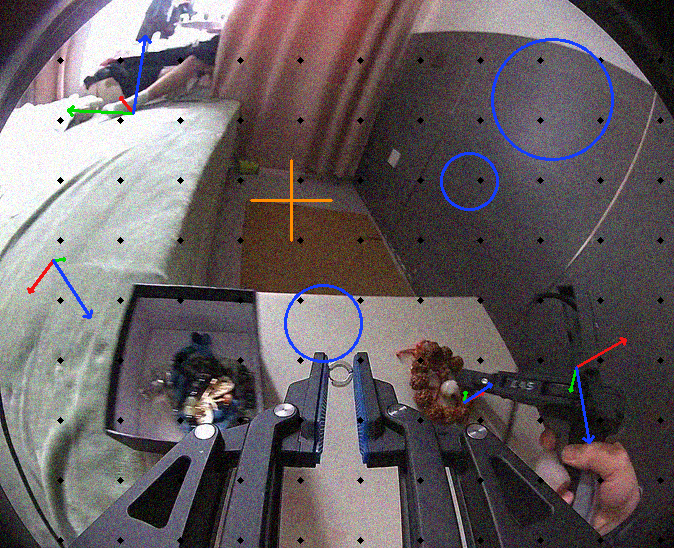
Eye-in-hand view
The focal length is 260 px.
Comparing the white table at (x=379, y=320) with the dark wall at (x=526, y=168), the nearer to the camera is the white table.
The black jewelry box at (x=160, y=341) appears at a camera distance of 182 mm.
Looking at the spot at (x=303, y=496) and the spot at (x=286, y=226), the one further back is the spot at (x=286, y=226).
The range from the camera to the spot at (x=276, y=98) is 1077 mm.
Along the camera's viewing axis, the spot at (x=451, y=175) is 846 mm out.
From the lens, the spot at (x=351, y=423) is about 198 mm away.
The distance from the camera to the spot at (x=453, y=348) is 293 mm.
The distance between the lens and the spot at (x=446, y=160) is 860 mm.
